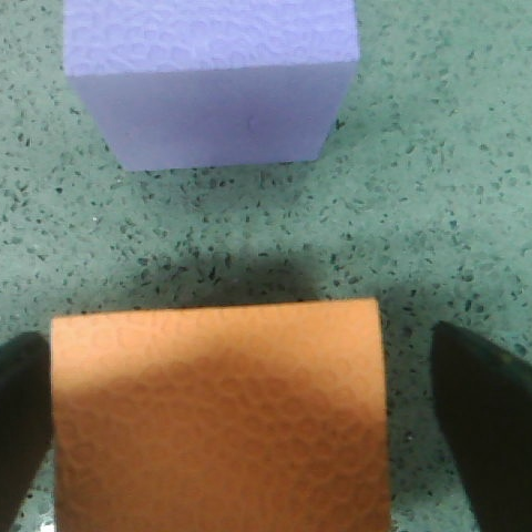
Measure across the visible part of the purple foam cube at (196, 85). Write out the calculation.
Real size ≈ 5.9 cm
Edges: (70, 85), (349, 85)
Size in pixels = 349 - 70 = 279 px
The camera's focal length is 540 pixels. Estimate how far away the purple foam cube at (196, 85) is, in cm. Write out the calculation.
Distance from the camera = focal length × real size / size in pixels = 540 × 5.9 / 279 = 11.4 cm
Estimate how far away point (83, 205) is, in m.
0.164
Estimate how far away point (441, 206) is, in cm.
16.4
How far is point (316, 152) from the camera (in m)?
0.158
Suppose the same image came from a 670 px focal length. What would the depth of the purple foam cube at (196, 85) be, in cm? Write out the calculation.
Distance from the camera = focal length × real size / size in pixels = 670 × 5.9 / 279 = 14.2 cm
